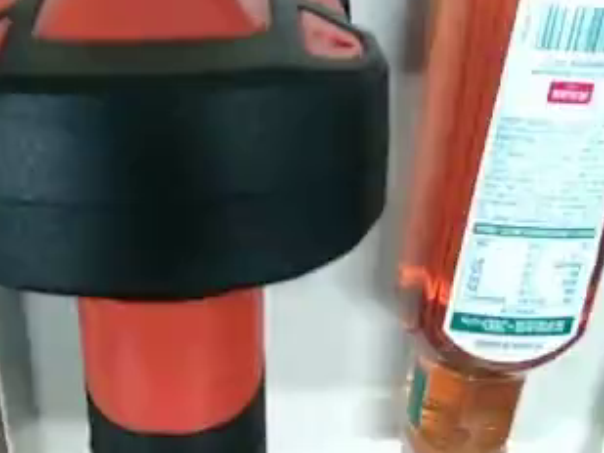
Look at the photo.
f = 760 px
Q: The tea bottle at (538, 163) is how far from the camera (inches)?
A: Approximately 8.8 inches.
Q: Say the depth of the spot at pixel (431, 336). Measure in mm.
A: Approximately 255 millimetres.
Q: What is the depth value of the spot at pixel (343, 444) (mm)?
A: Approximately 340 millimetres.
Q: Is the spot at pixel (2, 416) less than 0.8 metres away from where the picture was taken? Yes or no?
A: Yes.
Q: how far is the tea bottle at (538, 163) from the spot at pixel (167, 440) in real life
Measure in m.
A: Approximately 0.159 metres.
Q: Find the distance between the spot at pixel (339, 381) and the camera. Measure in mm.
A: Approximately 325 millimetres.
